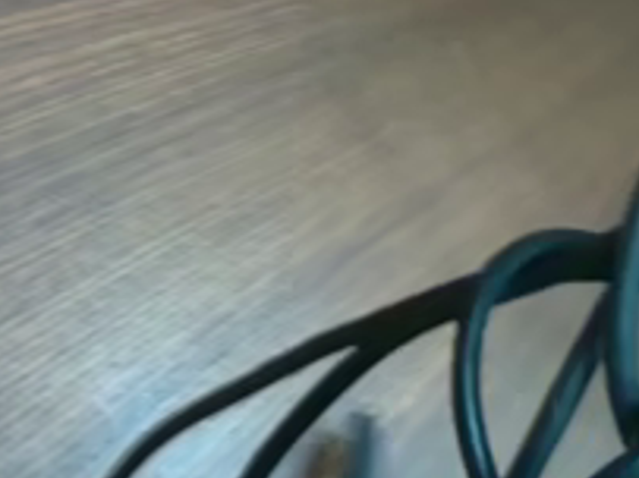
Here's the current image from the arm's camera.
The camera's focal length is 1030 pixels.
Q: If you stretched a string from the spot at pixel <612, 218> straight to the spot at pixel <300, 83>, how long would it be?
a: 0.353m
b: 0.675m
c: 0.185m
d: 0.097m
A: c: 0.185m
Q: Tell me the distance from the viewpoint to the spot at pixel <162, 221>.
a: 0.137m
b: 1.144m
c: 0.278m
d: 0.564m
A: c: 0.278m
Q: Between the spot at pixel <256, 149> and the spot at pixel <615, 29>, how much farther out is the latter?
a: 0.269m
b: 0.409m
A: a: 0.269m
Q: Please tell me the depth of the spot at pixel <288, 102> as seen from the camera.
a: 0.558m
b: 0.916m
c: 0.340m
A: c: 0.340m
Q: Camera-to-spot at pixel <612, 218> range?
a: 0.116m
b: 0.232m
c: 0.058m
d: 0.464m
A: d: 0.464m
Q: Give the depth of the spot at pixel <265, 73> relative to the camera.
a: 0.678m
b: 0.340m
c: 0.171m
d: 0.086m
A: b: 0.340m
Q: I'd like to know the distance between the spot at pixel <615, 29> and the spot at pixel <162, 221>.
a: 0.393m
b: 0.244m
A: a: 0.393m
